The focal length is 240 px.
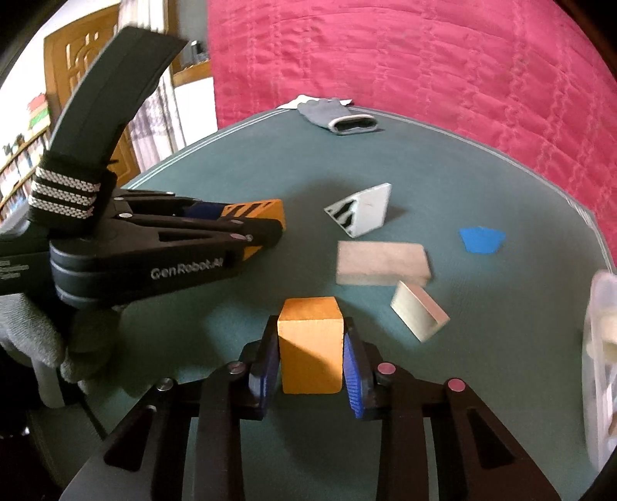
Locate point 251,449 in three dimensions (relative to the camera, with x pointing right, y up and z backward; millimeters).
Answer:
(-28, -91, -85)

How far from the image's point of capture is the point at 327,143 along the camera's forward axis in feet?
0.981

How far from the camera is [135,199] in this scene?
0.112m

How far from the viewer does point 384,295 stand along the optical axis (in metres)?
0.141

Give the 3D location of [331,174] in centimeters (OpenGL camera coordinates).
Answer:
(2.3, 9.1, -24.0)

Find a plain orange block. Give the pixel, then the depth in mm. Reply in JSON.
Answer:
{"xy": [310, 343], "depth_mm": 100}

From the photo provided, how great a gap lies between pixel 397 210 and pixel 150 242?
18.8cm

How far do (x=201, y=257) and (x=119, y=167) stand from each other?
2474 millimetres

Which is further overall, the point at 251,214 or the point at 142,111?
the point at 142,111

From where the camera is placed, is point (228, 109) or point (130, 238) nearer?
point (130, 238)

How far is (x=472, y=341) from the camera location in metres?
0.114

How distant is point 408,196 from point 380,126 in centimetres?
22.4

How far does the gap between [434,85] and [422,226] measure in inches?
15.77

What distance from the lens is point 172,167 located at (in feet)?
0.954

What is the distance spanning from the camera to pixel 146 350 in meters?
0.119

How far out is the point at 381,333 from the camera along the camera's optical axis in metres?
0.125

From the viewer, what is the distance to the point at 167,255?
0.069 meters

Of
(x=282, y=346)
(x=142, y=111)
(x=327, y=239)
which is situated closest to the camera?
(x=282, y=346)
